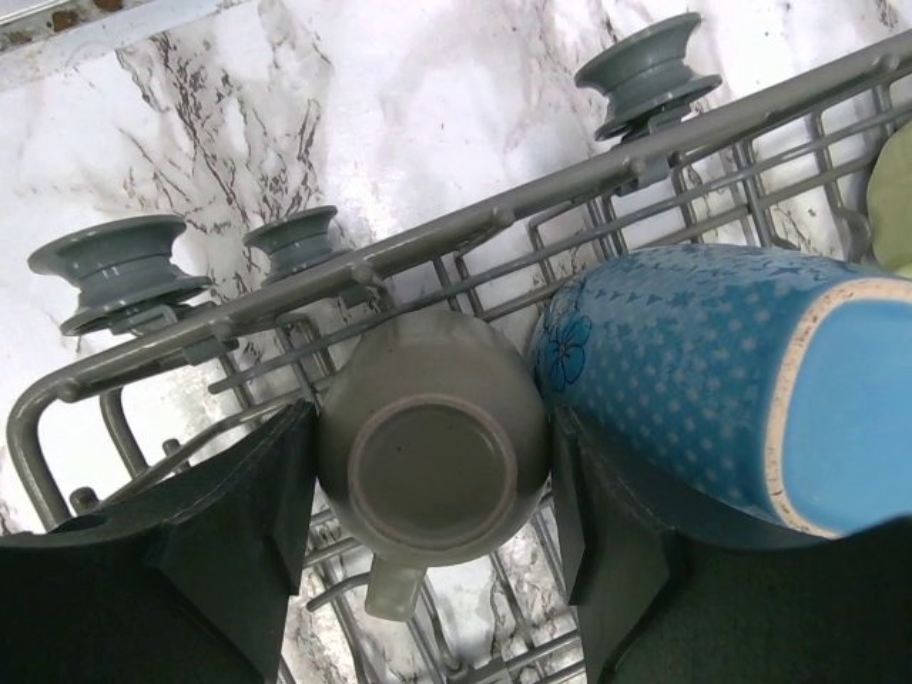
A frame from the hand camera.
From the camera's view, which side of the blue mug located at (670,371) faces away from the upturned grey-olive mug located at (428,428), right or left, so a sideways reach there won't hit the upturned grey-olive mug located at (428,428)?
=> Right.
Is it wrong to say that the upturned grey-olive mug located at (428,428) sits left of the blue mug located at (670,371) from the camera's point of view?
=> No.
